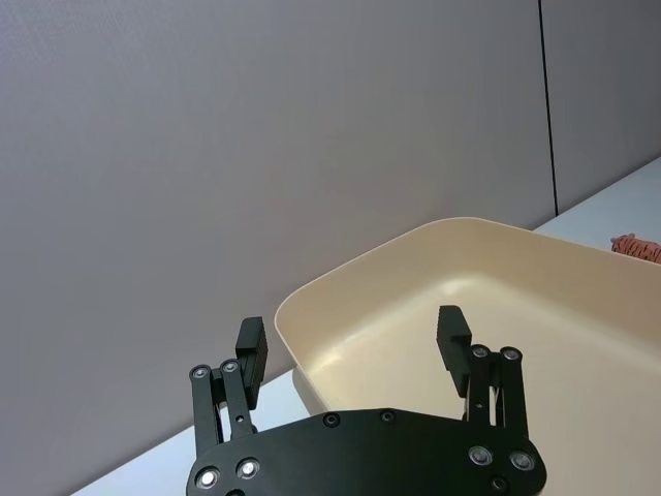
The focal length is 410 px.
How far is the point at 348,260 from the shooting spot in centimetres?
42.4

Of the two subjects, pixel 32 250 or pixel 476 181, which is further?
pixel 476 181

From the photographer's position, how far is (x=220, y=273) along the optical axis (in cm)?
36.3

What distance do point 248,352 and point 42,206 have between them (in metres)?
0.228

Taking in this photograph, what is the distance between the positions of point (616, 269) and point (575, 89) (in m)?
0.333

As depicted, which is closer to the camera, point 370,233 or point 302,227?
point 302,227

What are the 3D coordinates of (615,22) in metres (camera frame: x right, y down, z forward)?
(0.373, -0.290, 0.532)

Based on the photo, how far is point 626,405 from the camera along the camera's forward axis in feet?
0.910

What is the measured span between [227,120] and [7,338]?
0.234m

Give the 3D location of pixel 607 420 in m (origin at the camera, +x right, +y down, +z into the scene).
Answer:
(0.187, 0.121, 0.273)

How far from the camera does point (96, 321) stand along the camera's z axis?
0.322 metres

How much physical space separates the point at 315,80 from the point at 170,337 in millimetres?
262

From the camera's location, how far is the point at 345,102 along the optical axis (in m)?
0.387

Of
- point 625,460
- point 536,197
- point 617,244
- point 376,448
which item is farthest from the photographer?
point 536,197

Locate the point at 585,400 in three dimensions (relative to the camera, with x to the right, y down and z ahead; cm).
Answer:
(18.2, 11.4, 29.0)

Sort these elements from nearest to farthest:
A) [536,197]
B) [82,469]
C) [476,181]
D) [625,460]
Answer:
1. [625,460]
2. [82,469]
3. [476,181]
4. [536,197]

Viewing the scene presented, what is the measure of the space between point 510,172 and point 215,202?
364 mm

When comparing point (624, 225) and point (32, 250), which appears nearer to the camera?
point (32, 250)

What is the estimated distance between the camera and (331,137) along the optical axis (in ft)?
1.271

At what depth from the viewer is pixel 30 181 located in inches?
11.24

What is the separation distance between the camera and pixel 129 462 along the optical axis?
0.354 meters

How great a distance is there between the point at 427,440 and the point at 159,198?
0.938 feet

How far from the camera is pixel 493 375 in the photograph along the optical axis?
15.2cm
